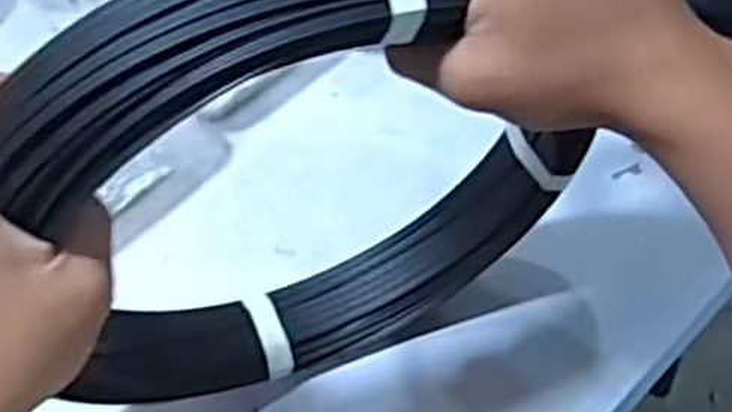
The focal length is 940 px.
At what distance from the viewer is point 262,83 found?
69.8 centimetres

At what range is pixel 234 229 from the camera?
631mm

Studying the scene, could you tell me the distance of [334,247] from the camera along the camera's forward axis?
0.615m

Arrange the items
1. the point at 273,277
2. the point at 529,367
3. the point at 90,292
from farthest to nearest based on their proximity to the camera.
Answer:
the point at 273,277 > the point at 529,367 > the point at 90,292

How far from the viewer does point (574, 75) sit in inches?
13.02

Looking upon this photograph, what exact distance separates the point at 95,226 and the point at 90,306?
0.030 meters

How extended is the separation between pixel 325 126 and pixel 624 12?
1.200ft

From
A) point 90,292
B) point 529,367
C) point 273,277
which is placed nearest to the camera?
point 90,292

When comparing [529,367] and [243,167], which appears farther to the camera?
[243,167]

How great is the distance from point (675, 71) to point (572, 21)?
42 millimetres

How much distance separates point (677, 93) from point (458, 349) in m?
0.270

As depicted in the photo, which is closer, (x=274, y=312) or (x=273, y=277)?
(x=274, y=312)

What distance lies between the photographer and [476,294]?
22.86 inches

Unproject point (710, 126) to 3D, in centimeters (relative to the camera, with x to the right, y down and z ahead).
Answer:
(12.2, -2.9, 32.5)

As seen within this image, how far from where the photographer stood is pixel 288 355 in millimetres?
542

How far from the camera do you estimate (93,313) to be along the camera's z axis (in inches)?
13.74

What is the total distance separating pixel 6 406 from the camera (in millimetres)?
328

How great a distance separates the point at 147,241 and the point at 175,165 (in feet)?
0.204

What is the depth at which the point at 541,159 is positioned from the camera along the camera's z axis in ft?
1.608

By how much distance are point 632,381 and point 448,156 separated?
0.193 metres

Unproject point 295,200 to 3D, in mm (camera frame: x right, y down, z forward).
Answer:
(-46, -4, 641)

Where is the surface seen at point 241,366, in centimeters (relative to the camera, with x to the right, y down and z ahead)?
(-6.8, 8.9, 53.3)
